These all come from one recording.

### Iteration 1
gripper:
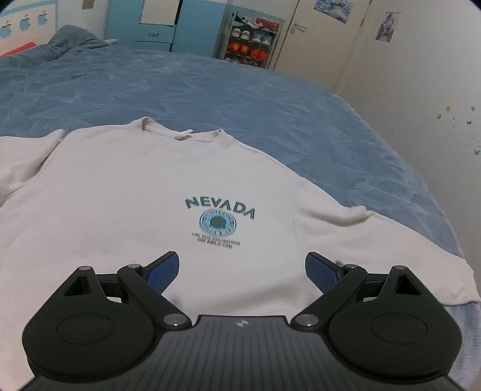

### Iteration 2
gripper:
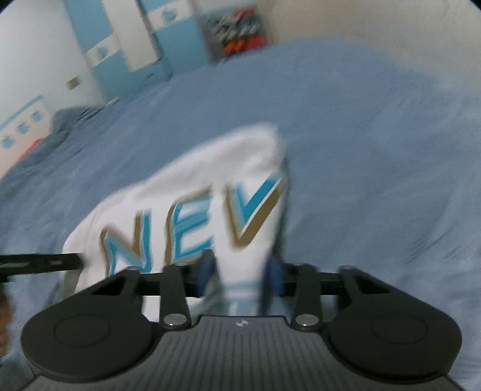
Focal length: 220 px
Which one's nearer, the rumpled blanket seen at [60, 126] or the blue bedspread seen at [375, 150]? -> The blue bedspread
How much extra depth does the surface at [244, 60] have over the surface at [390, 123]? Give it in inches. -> Around 21.0in
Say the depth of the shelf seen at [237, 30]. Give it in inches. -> Around 66.7in
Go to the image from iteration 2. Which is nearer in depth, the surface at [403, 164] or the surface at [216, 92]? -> The surface at [403, 164]
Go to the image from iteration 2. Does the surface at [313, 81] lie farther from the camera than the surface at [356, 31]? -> No
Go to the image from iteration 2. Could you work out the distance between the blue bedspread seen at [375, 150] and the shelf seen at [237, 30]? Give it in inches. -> Around 86.1in
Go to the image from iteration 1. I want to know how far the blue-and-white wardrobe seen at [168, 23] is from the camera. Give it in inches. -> Around 54.2in
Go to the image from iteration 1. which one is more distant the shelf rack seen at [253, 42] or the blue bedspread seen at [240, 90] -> The shelf rack
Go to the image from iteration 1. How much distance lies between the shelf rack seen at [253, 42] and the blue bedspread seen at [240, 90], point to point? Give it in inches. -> Around 66.2in
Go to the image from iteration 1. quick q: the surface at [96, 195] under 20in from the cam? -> Yes
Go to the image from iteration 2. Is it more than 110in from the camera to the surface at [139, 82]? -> No
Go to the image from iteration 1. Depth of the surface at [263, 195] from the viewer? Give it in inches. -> Around 12.8in
